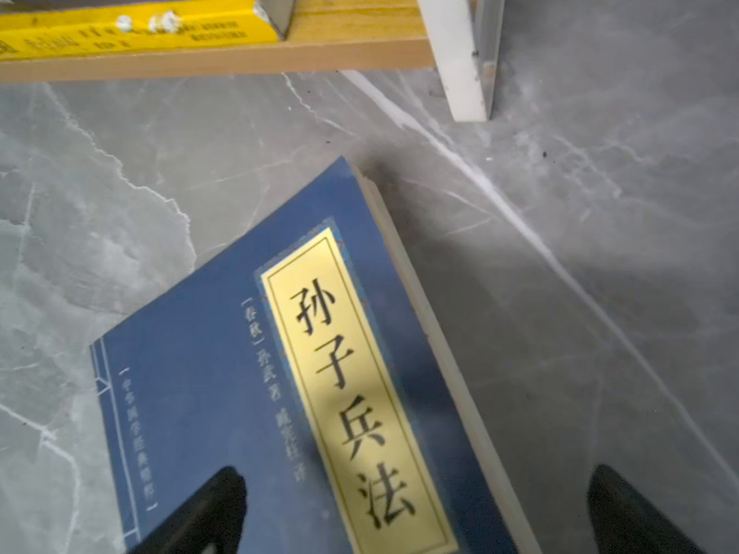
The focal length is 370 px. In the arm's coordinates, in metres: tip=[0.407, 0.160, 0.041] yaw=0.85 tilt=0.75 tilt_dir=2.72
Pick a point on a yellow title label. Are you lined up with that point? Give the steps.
Yellow title label: at (355, 400)
Going straight down, the gripper lands at: (414, 476)
Gap right in the image ≈ -0.017 m
Gap up in the image ≈ 0.018 m
Image right, in the arm's axes = (cos(yaw), sin(yaw)) = (cos(0.85), sin(0.85)) = (0.660, 0.751)
Image up, in the arm's axes = (-sin(yaw), cos(yaw)) = (-0.751, 0.660)
Move = gap right * image right + gap up * image up = -0.017 * (0.660, 0.751) + 0.018 * (-0.751, 0.660) = (-0.025, -0.001) m
New position = tip + move = (0.407, 0.160) + (-0.025, -0.001) = (0.382, 0.159) m
Distance to move = sqrt((-0.025)^2 + (-0.001)^2) = 0.025 m
Lined up (within 0.02 m)? 0.025 >= 0.02, so no
